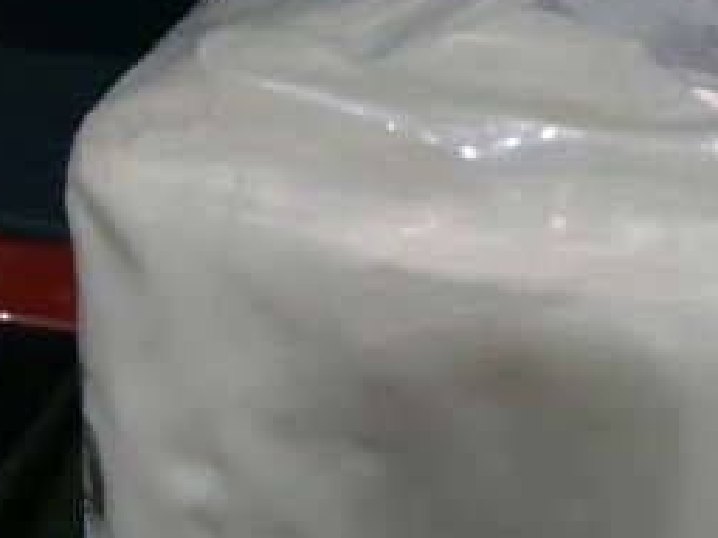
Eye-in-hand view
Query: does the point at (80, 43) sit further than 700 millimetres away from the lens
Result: No.
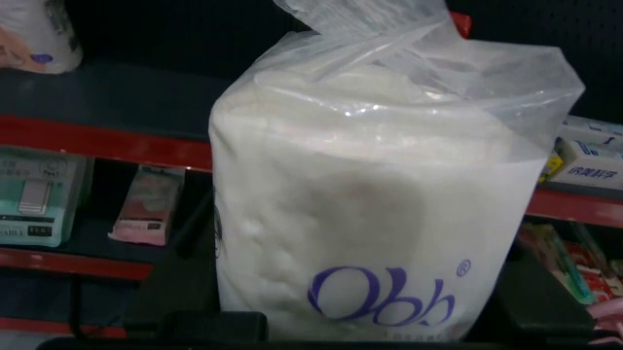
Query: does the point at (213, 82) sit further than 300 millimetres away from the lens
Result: Yes.
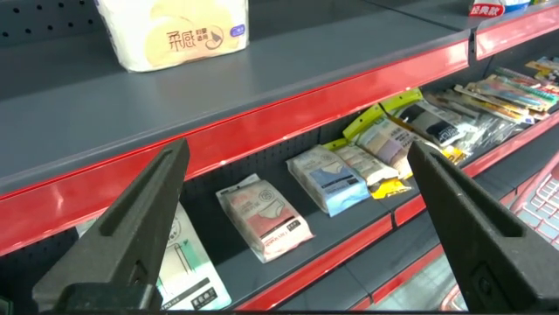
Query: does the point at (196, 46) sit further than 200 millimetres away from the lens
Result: Yes.
